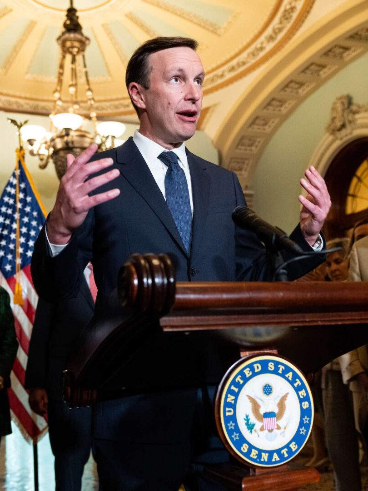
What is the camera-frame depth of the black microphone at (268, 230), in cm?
96.2
